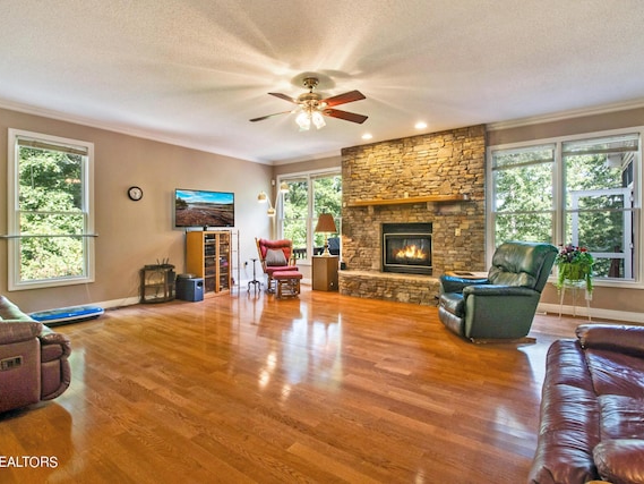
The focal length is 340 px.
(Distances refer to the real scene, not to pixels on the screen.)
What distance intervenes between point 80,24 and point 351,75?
2376mm

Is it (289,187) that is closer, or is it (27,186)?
(27,186)

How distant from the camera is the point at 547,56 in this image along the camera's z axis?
3.21 metres

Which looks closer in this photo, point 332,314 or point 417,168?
point 332,314

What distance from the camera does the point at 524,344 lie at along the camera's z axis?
3.69 m

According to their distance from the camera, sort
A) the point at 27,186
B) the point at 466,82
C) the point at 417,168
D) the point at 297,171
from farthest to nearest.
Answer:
the point at 297,171, the point at 417,168, the point at 27,186, the point at 466,82

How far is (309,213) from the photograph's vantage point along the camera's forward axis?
7767 mm

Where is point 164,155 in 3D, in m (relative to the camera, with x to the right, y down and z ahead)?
(-2.80, -1.53, 6.06)

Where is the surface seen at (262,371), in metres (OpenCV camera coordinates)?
(-0.52, 1.10, 2.92)

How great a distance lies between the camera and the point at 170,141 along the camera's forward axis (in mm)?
6069

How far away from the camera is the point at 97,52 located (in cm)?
309

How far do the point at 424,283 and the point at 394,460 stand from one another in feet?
13.2

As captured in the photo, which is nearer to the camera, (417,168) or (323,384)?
(323,384)

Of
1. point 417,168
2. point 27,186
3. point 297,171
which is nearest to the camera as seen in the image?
point 27,186

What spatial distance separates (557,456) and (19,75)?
5207mm

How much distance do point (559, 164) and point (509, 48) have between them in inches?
106

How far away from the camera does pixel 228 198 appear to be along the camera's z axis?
275 inches

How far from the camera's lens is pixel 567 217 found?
498 cm

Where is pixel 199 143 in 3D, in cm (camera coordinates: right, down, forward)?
(-230, -185, 639)

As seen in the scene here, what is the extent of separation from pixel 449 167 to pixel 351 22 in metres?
3.55

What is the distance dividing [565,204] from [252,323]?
4.72 m

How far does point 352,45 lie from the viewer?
2988 millimetres

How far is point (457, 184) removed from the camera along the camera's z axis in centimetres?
559
